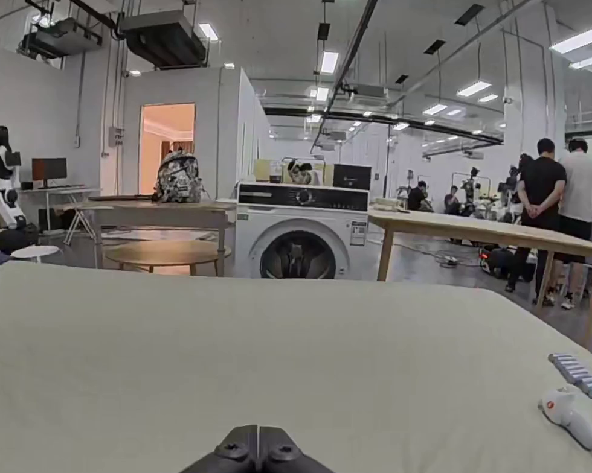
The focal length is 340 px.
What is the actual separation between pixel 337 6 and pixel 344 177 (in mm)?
4092

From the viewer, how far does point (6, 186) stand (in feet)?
9.65

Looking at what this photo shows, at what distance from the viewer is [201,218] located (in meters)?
1.64

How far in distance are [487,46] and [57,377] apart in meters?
8.72

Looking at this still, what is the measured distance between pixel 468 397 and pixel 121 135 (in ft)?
23.50

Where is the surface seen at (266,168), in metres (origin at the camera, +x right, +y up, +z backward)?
(-0.642, 1.562, -7.703)

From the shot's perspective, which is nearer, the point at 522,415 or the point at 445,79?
the point at 522,415

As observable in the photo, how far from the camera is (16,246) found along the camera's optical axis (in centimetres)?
291.5

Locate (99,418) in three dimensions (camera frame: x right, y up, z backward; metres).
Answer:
(-0.243, -0.225, -0.339)

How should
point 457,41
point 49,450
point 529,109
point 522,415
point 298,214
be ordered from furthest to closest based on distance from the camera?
point 457,41, point 529,109, point 298,214, point 522,415, point 49,450

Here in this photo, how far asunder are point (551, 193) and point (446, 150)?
209.30 inches

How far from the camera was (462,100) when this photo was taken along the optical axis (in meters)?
7.74

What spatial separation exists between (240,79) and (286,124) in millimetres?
2283

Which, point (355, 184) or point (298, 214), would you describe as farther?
point (355, 184)

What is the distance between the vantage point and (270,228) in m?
1.53

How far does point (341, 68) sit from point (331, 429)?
27.490ft

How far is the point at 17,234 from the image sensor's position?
2.95 meters

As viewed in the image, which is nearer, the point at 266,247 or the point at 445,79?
the point at 266,247

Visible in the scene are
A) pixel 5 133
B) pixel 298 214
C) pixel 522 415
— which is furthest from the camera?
pixel 5 133

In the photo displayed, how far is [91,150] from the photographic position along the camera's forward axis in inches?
214.97

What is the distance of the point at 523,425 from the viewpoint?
14.83 inches

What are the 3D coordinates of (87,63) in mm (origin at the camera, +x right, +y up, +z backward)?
(-3781, 3442, -5220)

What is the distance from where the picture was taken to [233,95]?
622.8 cm
